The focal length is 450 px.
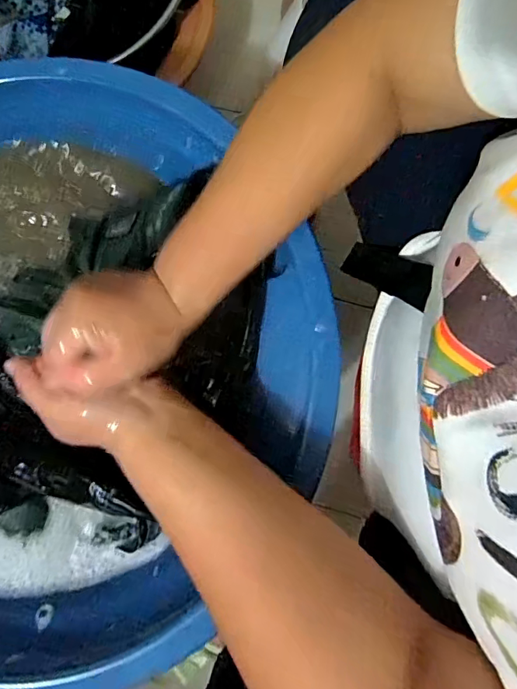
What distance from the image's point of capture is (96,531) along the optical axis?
42.3cm

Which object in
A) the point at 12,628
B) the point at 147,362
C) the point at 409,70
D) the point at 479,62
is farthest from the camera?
the point at 12,628

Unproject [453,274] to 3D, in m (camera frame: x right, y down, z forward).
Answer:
(0.090, -0.039, 0.228)

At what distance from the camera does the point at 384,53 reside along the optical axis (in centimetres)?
22.5

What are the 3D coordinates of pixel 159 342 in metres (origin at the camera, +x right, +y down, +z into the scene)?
(-0.065, -0.007, 0.284)

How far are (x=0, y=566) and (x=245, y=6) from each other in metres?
0.979

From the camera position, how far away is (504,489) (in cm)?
20.9

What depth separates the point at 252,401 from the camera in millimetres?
362

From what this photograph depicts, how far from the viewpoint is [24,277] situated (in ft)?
1.352

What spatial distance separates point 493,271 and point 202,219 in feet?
0.558

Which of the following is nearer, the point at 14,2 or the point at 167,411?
the point at 167,411

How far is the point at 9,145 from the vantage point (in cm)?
38.3

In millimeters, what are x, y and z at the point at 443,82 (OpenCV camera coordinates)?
(99, -145, 232)

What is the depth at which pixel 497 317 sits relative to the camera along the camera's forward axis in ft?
0.681

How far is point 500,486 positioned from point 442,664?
123mm

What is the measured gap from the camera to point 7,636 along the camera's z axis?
0.387 m

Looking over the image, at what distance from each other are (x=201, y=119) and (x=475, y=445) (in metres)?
0.295

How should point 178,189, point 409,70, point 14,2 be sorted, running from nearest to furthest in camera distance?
point 409,70 < point 178,189 < point 14,2

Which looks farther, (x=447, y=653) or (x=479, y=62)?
(x=447, y=653)

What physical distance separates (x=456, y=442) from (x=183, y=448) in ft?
0.517

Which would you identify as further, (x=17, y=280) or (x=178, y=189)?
(x=17, y=280)

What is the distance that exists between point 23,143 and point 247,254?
279 mm

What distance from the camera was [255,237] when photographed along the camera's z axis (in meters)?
0.293
